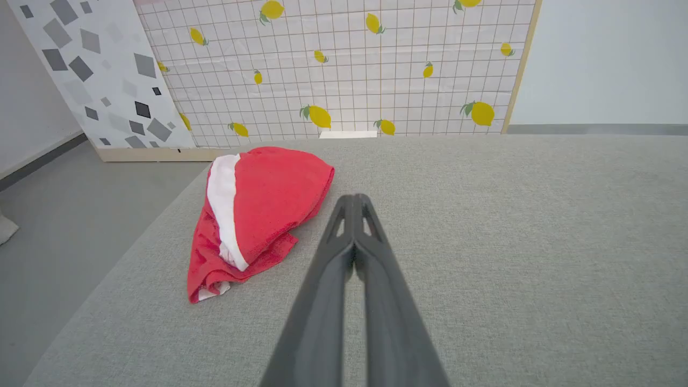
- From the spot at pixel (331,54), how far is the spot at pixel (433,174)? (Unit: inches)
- Around 25.7 inches, point to point.
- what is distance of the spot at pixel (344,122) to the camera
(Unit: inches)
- I'd say 38.9 inches.
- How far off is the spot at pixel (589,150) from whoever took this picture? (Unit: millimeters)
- 389 millimeters, roughly.
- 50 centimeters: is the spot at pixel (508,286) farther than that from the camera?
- no
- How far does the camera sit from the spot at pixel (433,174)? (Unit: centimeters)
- Maybe 36.2 centimeters.
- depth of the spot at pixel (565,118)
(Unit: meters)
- The spot at pixel (565,118) sits about 1.025 meters away.
